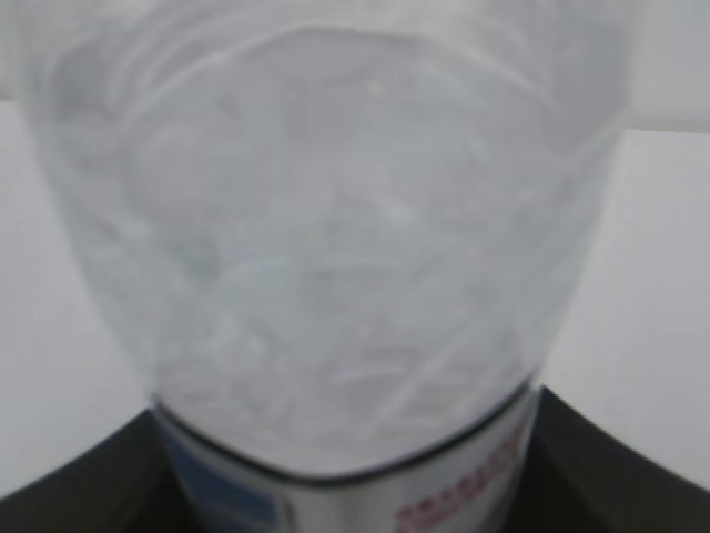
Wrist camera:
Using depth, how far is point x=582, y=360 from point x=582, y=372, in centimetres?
0.7 centimetres
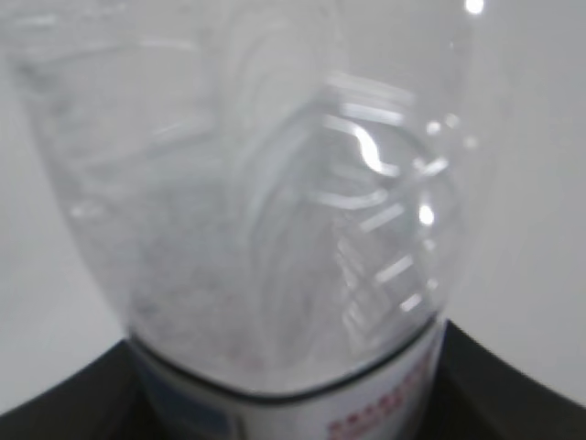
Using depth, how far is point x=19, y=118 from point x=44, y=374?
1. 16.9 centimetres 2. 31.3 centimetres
1. 16.9 centimetres
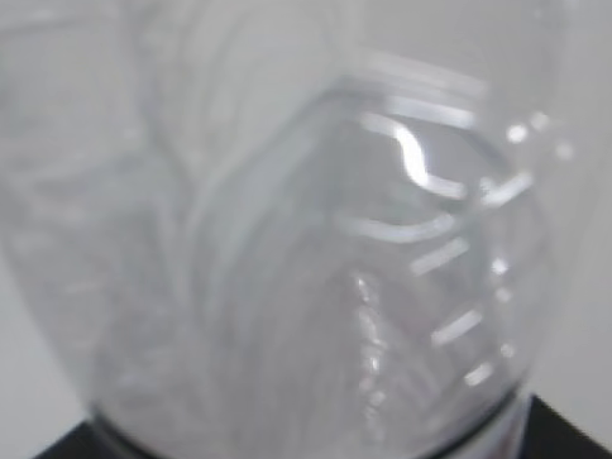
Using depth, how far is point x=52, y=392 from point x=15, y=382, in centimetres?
2.3 centimetres
